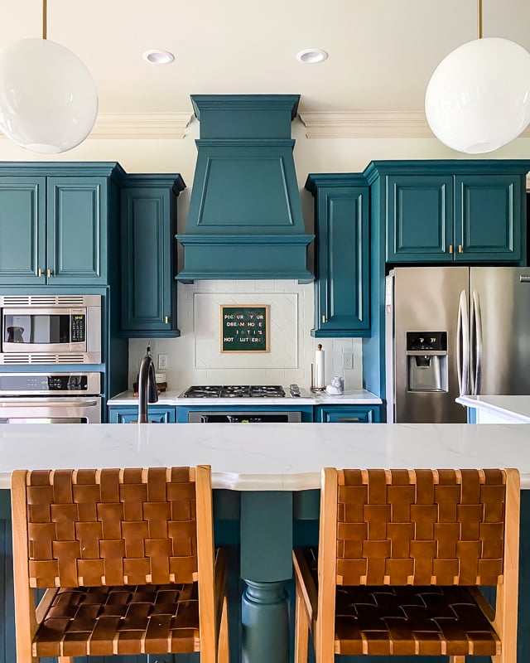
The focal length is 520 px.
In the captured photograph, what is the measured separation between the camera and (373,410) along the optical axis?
343cm

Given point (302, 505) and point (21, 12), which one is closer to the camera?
point (302, 505)

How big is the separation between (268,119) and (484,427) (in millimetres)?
2745

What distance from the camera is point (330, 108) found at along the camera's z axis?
3834 mm

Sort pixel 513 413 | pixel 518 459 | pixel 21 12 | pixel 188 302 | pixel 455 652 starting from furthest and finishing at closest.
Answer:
pixel 188 302 → pixel 21 12 → pixel 513 413 → pixel 518 459 → pixel 455 652

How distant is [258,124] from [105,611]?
3.29 meters

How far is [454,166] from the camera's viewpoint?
3455mm

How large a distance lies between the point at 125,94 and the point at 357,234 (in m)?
1.88

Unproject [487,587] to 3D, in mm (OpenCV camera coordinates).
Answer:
(630, 723, 1467)

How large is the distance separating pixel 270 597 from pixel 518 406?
1548 mm

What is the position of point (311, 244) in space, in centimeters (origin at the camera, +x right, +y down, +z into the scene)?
(35, -66, 389)

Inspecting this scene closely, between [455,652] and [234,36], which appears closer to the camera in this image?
[455,652]

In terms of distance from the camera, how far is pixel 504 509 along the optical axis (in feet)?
3.43

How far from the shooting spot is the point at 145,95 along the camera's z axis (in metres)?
3.59

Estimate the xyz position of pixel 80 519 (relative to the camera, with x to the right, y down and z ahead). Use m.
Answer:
(-0.37, 0.38, 1.04)

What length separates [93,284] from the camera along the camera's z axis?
3.43 meters

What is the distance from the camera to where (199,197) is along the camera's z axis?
3.63 m

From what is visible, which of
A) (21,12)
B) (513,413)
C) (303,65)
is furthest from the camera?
(303,65)

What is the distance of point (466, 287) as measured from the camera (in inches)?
128

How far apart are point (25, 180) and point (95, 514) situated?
303 centimetres

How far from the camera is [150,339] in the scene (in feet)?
13.1

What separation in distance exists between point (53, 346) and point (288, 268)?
1.64 meters

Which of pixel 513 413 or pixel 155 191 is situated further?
pixel 155 191
